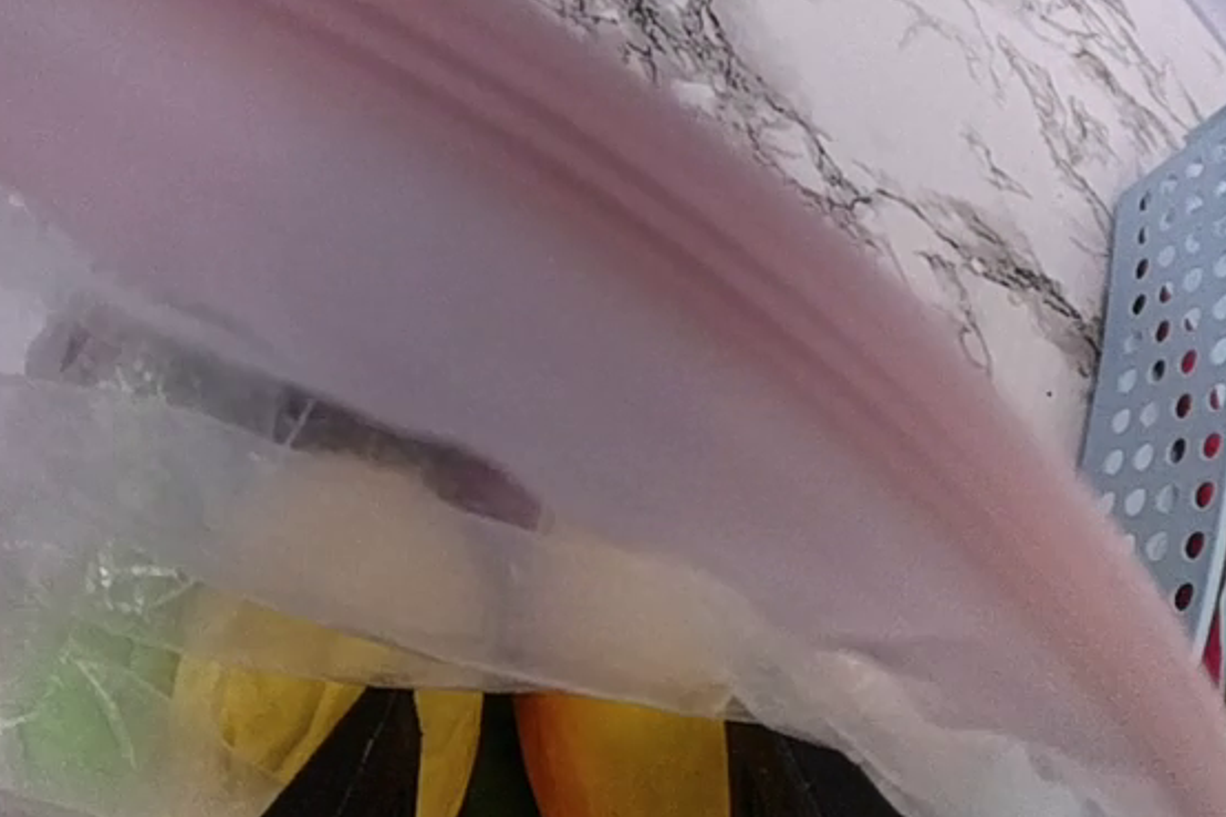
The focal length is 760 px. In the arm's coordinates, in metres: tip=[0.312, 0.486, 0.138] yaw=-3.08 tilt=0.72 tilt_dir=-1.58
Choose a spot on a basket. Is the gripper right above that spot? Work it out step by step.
Basket: at (1171, 432)
Spot straight below the gripper: (540, 604)
Error right in the picture: about 0.192 m
Error up in the picture: about 0.038 m
Picture right, in the arm's axes = (cos(yaw), sin(yaw)) = (cos(-3.08), sin(-3.08)) = (-0.998, -0.062)
Picture up, in the arm's axes = (-sin(yaw), cos(yaw)) = (0.062, -0.998)
Move = error right * picture right + error up * picture up = 0.192 * (-0.998, -0.062) + 0.038 * (0.062, -0.998) = (-0.189, -0.050) m
Target = tip + move = (0.312, 0.486) + (-0.189, -0.050) = (0.123, 0.436) m
Distance to move = sqrt((-0.189)^2 + (-0.050)^2) = 0.196 m
Lined up (within 0.02 m)? 0.196 >= 0.02, so no
